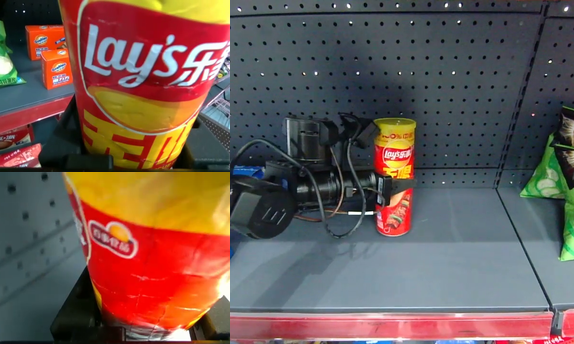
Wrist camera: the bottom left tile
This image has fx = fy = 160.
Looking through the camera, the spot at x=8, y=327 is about 155 mm away.
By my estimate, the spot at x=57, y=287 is 176 mm from the camera.
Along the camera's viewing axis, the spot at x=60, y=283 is 178 mm out.
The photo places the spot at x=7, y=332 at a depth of 154 mm.
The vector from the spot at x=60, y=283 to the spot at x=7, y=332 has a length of 63 mm.
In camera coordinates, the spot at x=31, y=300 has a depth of 167 mm.
